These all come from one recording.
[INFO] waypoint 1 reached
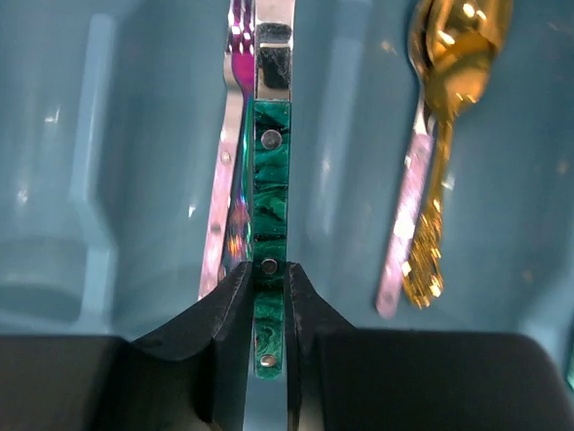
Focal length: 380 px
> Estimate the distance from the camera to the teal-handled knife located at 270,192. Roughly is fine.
12 cm
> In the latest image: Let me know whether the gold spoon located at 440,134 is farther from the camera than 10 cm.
yes
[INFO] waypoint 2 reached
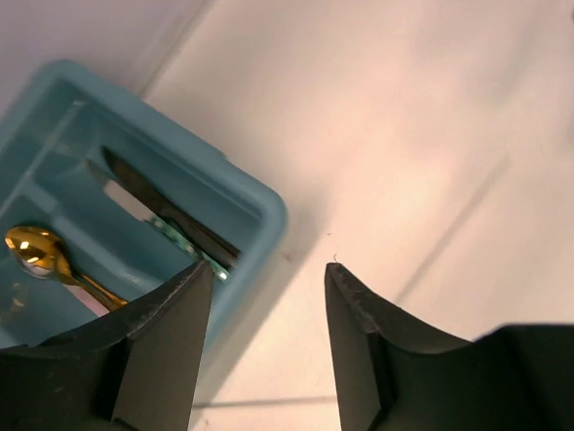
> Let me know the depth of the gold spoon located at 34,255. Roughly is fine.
40 cm
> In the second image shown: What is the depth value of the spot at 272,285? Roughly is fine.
40 cm
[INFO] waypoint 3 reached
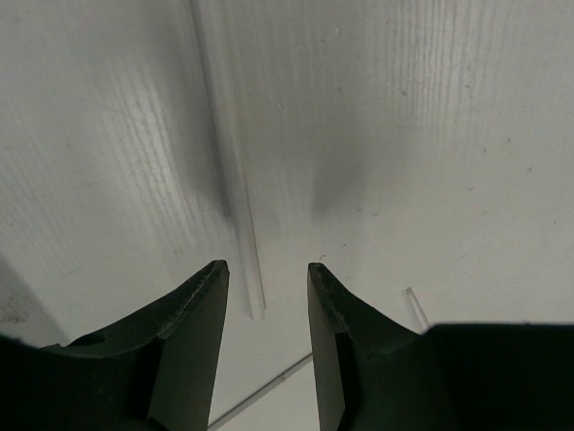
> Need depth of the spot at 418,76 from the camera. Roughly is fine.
14 cm
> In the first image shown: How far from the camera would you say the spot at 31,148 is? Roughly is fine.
25 cm
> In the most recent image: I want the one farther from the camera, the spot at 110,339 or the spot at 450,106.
the spot at 450,106
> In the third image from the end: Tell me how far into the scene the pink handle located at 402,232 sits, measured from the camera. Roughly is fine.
23 cm
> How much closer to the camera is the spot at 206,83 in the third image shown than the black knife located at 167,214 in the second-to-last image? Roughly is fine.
28 cm
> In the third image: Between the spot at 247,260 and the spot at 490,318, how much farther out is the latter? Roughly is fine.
5 cm
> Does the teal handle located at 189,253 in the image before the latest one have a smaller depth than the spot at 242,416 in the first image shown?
no
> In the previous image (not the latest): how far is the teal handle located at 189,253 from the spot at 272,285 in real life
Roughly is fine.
10 cm
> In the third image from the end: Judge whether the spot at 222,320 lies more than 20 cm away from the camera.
no
